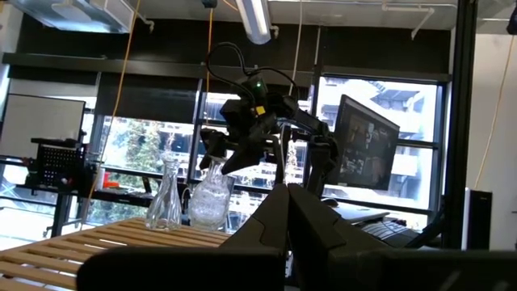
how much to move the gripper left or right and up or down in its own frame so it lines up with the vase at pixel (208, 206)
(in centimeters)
10.7cm to the left, 20.9cm down

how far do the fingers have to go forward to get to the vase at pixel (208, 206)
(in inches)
Approx. 12.5in

